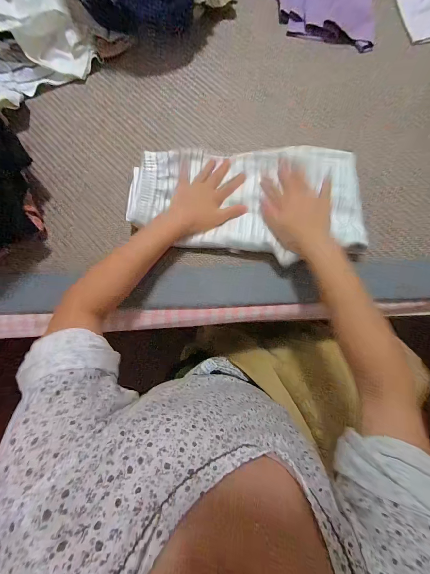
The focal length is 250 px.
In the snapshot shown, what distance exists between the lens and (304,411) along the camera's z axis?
39.6cm

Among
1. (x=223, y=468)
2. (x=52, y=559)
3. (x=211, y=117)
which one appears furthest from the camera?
(x=211, y=117)

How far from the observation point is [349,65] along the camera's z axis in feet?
1.387

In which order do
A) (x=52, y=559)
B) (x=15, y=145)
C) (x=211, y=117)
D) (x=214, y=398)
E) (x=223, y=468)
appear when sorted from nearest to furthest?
1. (x=52, y=559)
2. (x=223, y=468)
3. (x=214, y=398)
4. (x=15, y=145)
5. (x=211, y=117)

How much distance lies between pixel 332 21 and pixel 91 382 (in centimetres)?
64.4

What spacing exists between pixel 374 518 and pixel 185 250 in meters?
0.319

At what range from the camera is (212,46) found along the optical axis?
0.444 meters

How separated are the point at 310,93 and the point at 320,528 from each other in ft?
1.812

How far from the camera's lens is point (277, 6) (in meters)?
0.441

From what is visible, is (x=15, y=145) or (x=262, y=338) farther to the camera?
(x=262, y=338)

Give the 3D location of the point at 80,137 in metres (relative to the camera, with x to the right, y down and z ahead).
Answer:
(-0.222, -0.246, 0.414)

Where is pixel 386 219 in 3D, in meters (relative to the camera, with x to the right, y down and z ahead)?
(0.246, -0.096, 0.359)

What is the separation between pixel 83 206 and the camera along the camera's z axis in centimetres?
38.2

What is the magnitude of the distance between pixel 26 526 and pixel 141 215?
1.008 ft

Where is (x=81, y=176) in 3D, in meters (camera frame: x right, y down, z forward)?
(-0.210, -0.174, 0.394)

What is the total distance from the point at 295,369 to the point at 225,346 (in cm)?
12.9

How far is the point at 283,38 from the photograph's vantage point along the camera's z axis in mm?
441

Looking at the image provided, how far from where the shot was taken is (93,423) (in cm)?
16.9

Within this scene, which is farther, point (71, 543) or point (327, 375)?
point (327, 375)

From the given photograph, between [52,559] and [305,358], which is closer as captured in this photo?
[52,559]

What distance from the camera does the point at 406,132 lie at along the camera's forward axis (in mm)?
398

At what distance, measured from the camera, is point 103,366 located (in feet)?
0.767

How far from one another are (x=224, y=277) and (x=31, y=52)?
0.497 m
